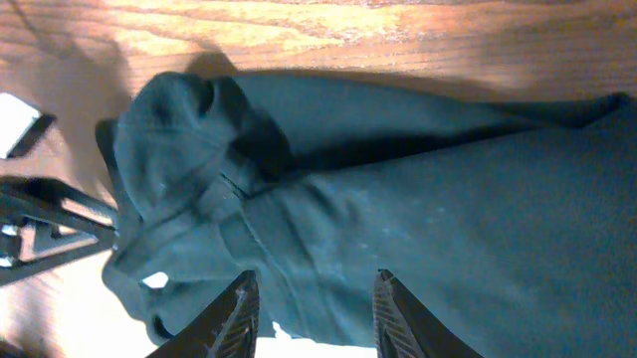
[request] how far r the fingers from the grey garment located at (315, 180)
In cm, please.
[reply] roughly 11.9 cm
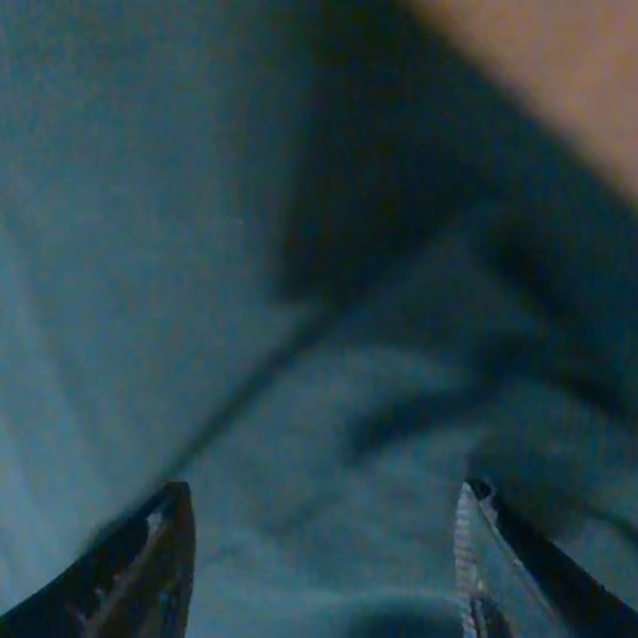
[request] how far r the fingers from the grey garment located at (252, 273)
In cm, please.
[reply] roughly 5.8 cm
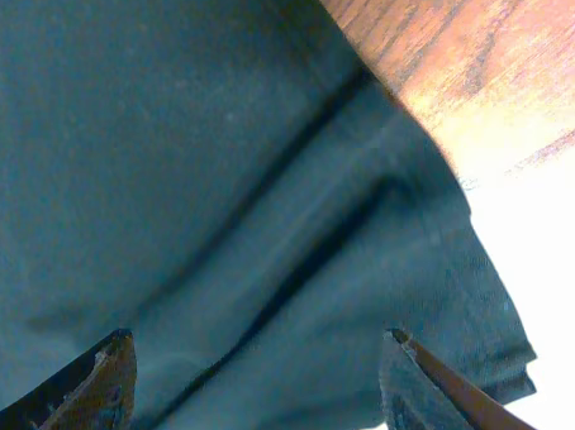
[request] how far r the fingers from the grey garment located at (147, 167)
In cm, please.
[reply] roughly 14.8 cm
